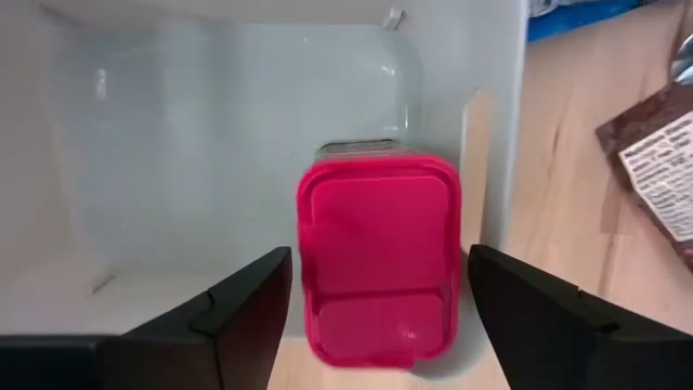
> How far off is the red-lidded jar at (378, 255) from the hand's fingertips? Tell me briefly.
Right now, the red-lidded jar at (378, 255) is 0.9 cm from the gripper tips.
